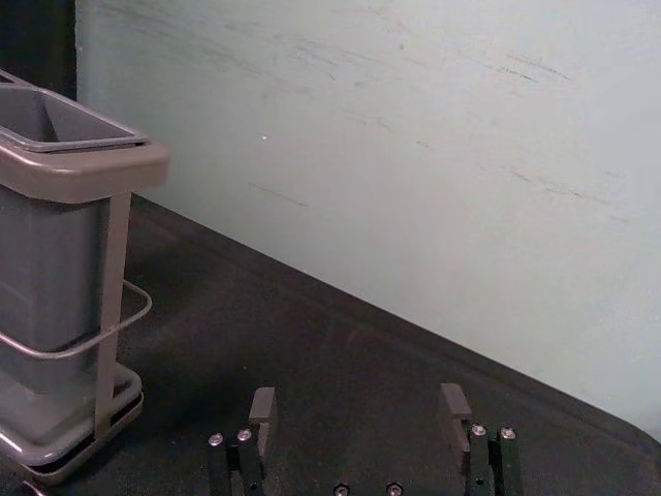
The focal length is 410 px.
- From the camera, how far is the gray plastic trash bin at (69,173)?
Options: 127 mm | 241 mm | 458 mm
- 127 mm
